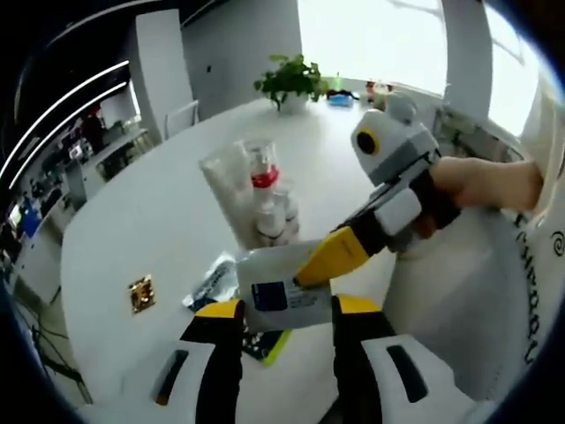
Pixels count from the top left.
1. Depth of the point at (413, 132) from the viewer?
(A) 6.0 centimetres
(B) 1.5 centimetres
(C) 3.0 centimetres
(D) 12.2 centimetres
(D)
2. Which is the far one, the point at (346, 161) or the point at (155, 132)?
(A) the point at (155, 132)
(B) the point at (346, 161)
(A)
3. In this picture, how far from the camera is the point at (383, 74)?
(A) 268.3 centimetres
(B) 148.0 centimetres
(B)
4. how far away is the point at (162, 102) from the camera in this shot
(A) 111.7 centimetres
(B) 316.9 centimetres
(C) 533.8 centimetres
(D) 188.1 centimetres
(D)
5. Is the point at (350, 153) or is the point at (152, 231) the farther one from the camera?
(A) the point at (152, 231)
(B) the point at (350, 153)
(B)
6. Q: distance between the point at (383, 74) and the point at (350, 153)?
(A) 659.4 centimetres
(B) 1227.2 centimetres
(C) 190.4 centimetres
(D) 354.3 centimetres
(C)
